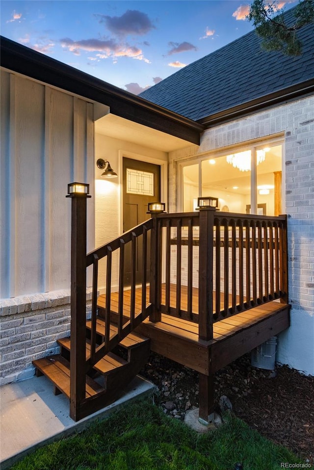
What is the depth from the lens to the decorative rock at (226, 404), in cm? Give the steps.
Edges: (223, 395), (223, 411)
Actual size across the line of sight ≈ 14.8 cm
Size in pixels = 411 − 395 = 16 px
Focal length ≈ 270 px
Depth = focal length × actual size ÷ size in pixels = 270 × 14.8 ÷ 16 = 249.8 cm
